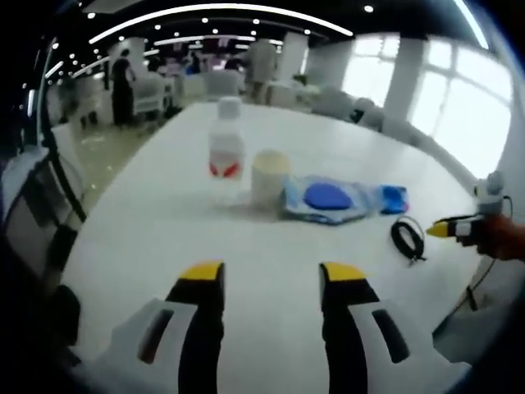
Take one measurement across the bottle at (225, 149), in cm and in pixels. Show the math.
Physical size: about 4.8 cm
Edge pixels: (209, 149), (244, 149)
Size in the image = 244 - 209 = 35 px
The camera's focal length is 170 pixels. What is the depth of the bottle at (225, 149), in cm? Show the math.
Distance from the camera = focal length * physical size / size in the image = 170 * 4.8 / 35 = 23.3 cm
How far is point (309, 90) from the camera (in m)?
2.82
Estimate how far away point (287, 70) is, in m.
4.13
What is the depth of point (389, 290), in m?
0.20
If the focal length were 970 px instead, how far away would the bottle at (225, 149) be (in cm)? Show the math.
Distance from the camera = focal length * physical size / size in the image = 970 * 4.8 / 35 = 133.0 cm
